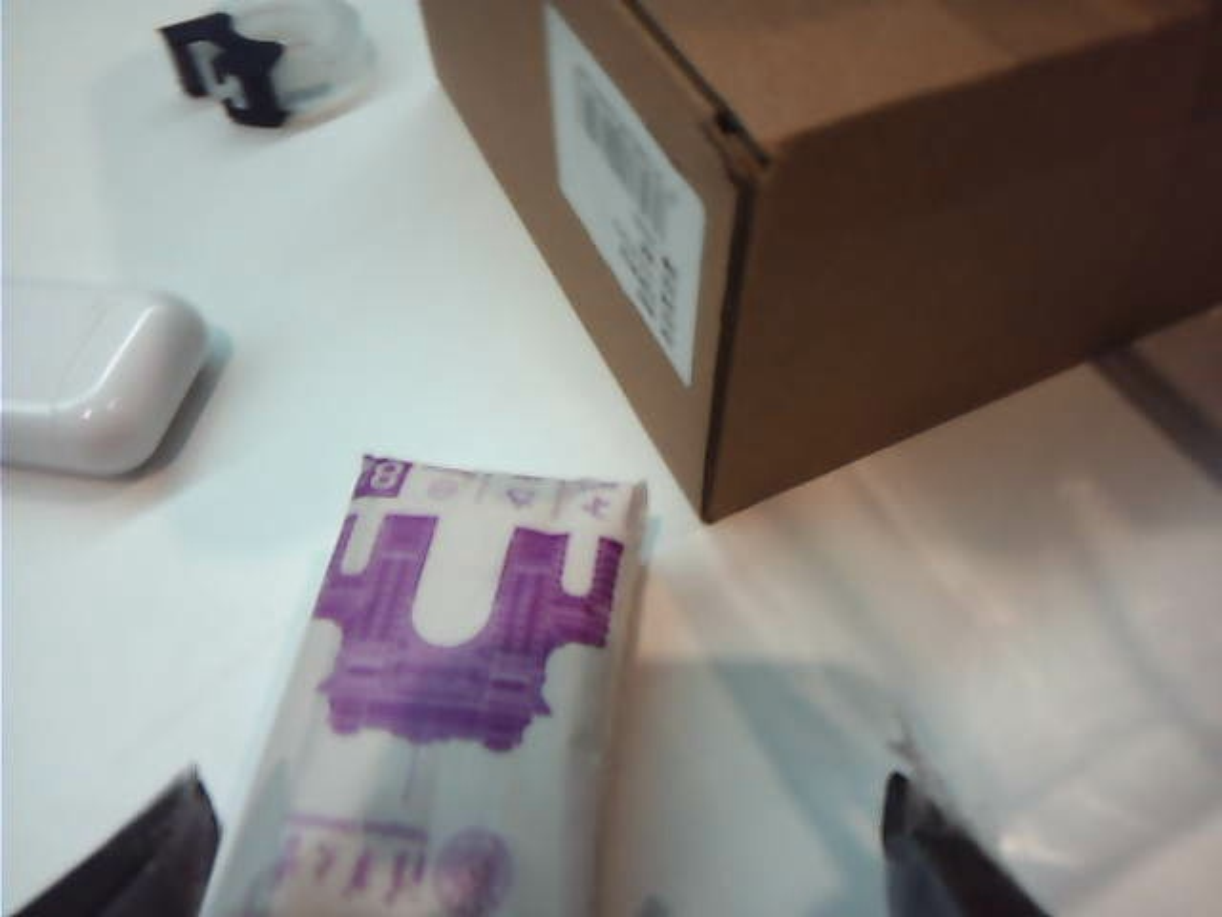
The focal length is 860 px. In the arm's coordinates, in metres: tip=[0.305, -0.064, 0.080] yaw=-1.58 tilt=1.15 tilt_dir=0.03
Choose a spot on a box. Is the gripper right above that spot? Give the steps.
Box: pixel (829, 224)
Going straight down, the gripper lands at: (573, 867)
Error right in the picture ≈ 0.036 m
Error up in the picture ≈ 0.070 m
Picture right, in the arm's axes = (cos(yaw), sin(yaw)) = (cos(-1.58), sin(-1.58)) = (-0.009, -1.000)
Picture up, in the arm's axes = (-sin(yaw), cos(yaw)) = (1.000, -0.009)
Move = error right × picture right + error up × picture up = 0.036 × (-0.009, -1.000) + 0.070 × (1.000, -0.009) = (0.070, -0.037) m
Goal = tip + move = (0.305, -0.064) + (0.070, -0.037) = (0.375, -0.101) m
Distance to move = √(0.070² + (-0.037)²) = 0.079 m
Lined up (within 0.02 m)? 0.079 ≥ 0.02, so no
